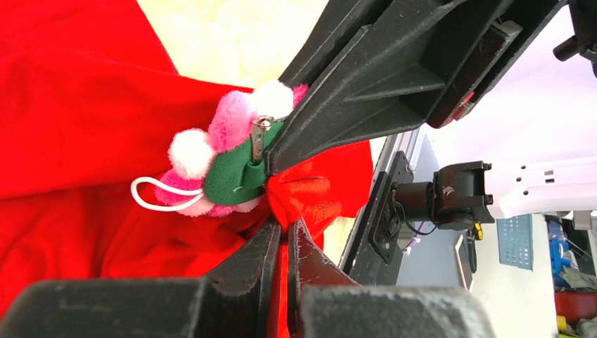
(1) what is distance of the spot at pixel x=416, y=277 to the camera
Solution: roughly 561 mm
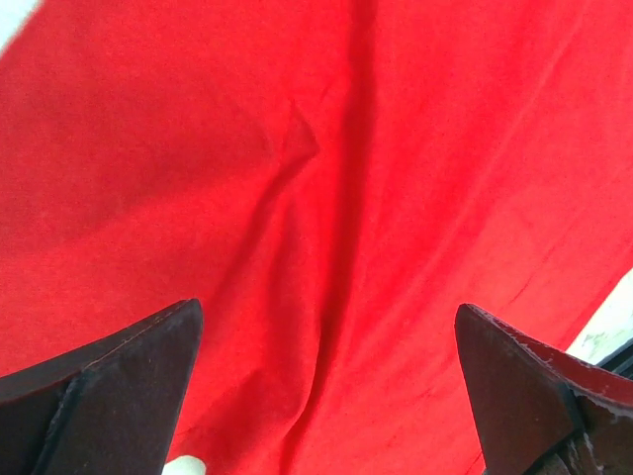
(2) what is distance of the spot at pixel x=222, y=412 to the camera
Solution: roughly 246 mm
